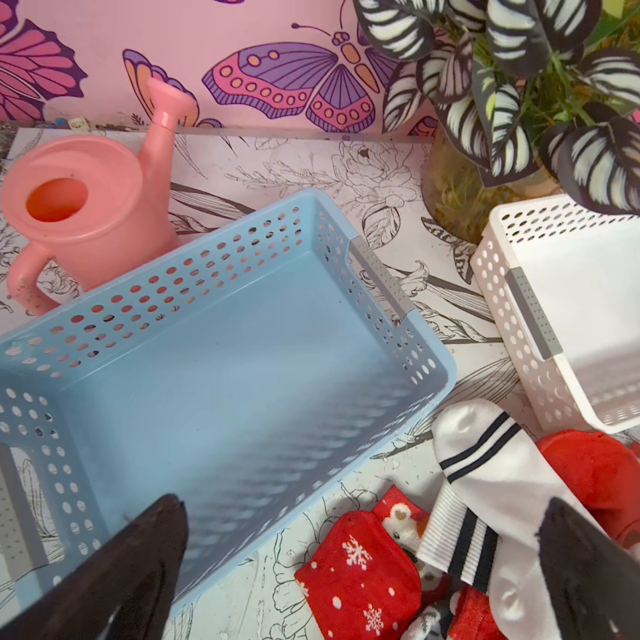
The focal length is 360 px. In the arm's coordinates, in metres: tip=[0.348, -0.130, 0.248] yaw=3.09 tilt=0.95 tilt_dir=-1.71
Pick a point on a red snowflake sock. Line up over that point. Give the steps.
Red snowflake sock: at (362, 560)
Going straight down, the gripper lands at: (326, 511)
Gap right in the picture ≈ 0.028 m
Gap up in the picture ≈ -0.032 m
Picture right, in the arm's axes = (cos(yaw), sin(yaw)) = (cos(3.09), sin(3.09)) = (-0.999, 0.052)
Picture up, in the arm's axes = (-sin(yaw), cos(yaw)) = (-0.052, -0.999)
Move = gap right × picture right + gap up × picture up = 0.028 × (-0.999, 0.052) + (-0.032) × (-0.052, -0.999) = (-0.026, 0.033) m
New position = tip + move = (0.348, -0.130) + (-0.026, 0.033) = (0.322, -0.097) m
Length of the move = √((-0.026)² + 0.033²) = 0.042 m
Lined up before the move (within 0.02 m)? 0.042 ≥ 0.02, so no
